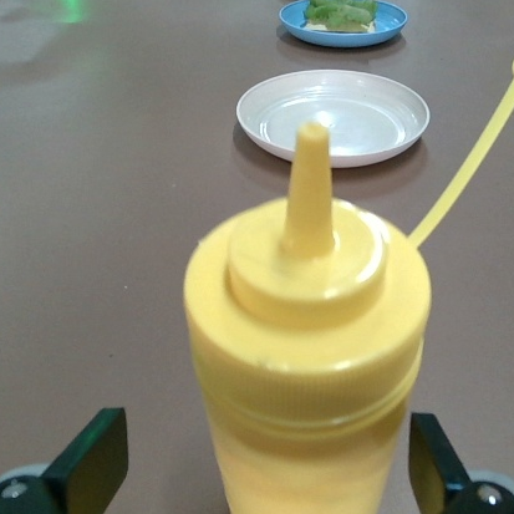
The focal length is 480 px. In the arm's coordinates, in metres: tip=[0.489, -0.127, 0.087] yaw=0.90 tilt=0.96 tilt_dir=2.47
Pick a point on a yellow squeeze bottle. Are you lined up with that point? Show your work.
Yellow squeeze bottle: at (308, 290)
Where the gripper would land if it went straight down: (272, 423)
Offset right in the picture: about 0.013 m
Offset up in the picture: about -0.014 m (as if seen from straight overhead; perspective puts the point's pixel above the landing spot)
Picture right, in the arm's axes = (cos(yaw), sin(yaw)) = (cos(0.90), sin(0.90)) = (0.622, 0.783)
Picture up, in the arm's axes = (-sin(yaw), cos(yaw)) = (-0.783, 0.622)
Move = offset right * picture right + offset up * picture up = 0.013 * (0.622, 0.783) + (-0.014) * (-0.783, 0.622) = (0.019, 0.001) m
Target = tip + move = (0.489, -0.127) + (0.019, 0.001) = (0.508, -0.126) m
Length of the move = sqrt(0.019^2 + 0.001^2) = 0.019 m
Lined up (within 0.02 m)? 0.019 < 0.02, so yes
